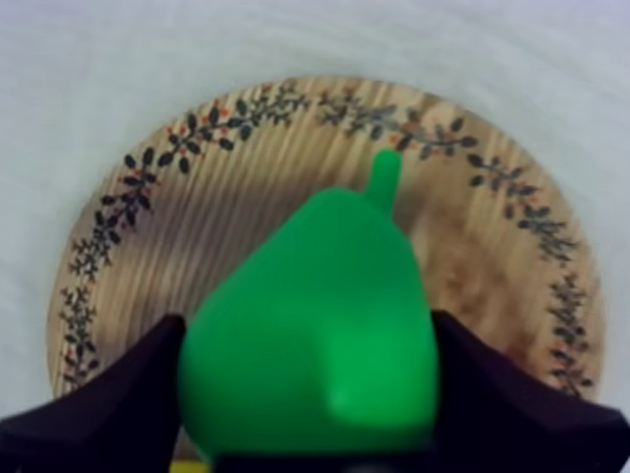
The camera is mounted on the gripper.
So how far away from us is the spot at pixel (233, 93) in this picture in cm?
23.8
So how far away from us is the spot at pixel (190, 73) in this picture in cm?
24.9
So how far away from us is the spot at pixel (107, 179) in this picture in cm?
24.0
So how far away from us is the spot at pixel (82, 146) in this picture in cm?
25.3
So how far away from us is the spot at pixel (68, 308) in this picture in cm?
24.7
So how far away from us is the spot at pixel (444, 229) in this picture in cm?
25.2
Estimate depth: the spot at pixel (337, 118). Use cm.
24.2
